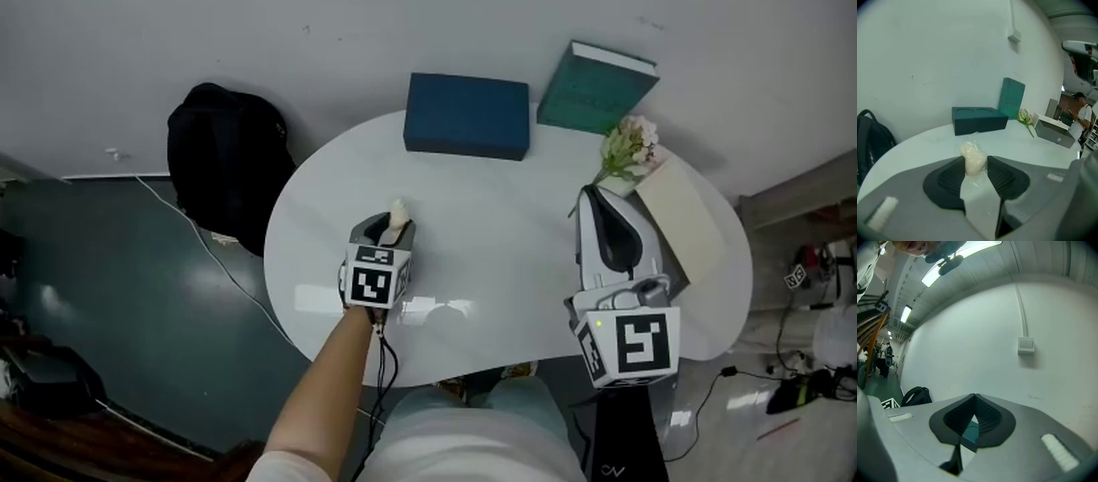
Query: In terms of distance to the camera, which is greater: the dark blue box at column 978, row 120 or the flower sprig at column 1025, row 118?
[A] the flower sprig [B] the dark blue box
Result: A
Query: Could you work out the distance between the green case at column 1011, row 98 and the spot at pixel column 972, row 157?
[A] 212 mm [B] 409 mm
Result: B
Query: Which of the spot at pixel column 998, row 159 and the green case at column 1011, row 98 is at the front, depth-wise?
[A] the green case at column 1011, row 98 [B] the spot at pixel column 998, row 159
Result: B
Query: how much deeper in the frame is the spot at pixel column 1003, row 124 than the spot at pixel column 972, row 157
[A] 219 mm [B] 457 mm [C] 105 mm
Result: A
Query: What is the distance between the camera and the spot at pixel column 925, row 120?
[A] 632 mm [B] 312 mm [C] 76 mm [D] 154 mm
Result: B
Query: Work out whether the spot at pixel column 990, row 115 or the spot at pixel column 1006, row 79 is the more distant one.
[A] the spot at pixel column 1006, row 79 [B] the spot at pixel column 990, row 115
Result: A
Query: please estimate depth for the spot at pixel column 1034, row 87
[A] 526 mm [B] 996 mm
Result: A
